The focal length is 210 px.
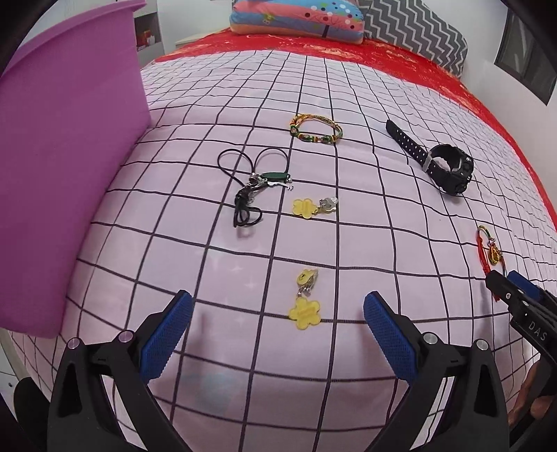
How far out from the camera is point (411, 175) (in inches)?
7.94

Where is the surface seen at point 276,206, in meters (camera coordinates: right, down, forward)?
(-0.002, -0.021, 0.172)

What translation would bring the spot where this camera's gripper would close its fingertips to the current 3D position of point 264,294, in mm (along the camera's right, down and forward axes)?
(-9, 6, 5)

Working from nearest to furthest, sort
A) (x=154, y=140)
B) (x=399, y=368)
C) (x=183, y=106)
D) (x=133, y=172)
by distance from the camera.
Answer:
(x=399, y=368), (x=133, y=172), (x=154, y=140), (x=183, y=106)

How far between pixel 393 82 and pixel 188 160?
528 millimetres

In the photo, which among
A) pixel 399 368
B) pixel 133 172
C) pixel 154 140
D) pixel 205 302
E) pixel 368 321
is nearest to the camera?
pixel 399 368

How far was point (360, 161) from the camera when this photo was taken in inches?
8.08

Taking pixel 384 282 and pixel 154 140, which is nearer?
pixel 384 282

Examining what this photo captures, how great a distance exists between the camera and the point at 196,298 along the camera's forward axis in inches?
5.15

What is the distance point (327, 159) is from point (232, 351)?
0.187 meters

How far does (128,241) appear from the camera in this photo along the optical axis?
0.143 metres

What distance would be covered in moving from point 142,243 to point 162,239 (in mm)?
18

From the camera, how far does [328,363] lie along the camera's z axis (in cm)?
11.3

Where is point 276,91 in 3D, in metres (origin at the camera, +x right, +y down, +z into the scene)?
(-0.004, -0.219, 0.279)

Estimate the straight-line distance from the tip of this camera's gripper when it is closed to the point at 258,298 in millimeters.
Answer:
16

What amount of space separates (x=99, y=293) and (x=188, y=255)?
0.087m

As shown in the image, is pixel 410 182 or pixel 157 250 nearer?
pixel 157 250

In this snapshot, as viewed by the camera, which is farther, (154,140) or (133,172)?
(154,140)

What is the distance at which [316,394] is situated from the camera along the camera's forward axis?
0.338ft

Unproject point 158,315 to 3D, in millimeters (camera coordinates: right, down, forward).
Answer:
(-54, 37, 79)

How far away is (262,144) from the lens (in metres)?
0.207

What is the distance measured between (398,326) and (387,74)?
0.660m

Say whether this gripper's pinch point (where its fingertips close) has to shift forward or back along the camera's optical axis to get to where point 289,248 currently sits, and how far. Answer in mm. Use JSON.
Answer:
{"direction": "forward", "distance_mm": 23}

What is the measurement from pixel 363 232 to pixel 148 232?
174mm

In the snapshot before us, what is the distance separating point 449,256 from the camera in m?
0.153

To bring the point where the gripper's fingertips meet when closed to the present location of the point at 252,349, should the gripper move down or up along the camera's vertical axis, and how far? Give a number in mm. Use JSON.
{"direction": "down", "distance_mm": 38}

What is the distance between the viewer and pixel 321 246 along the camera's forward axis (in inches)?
6.12
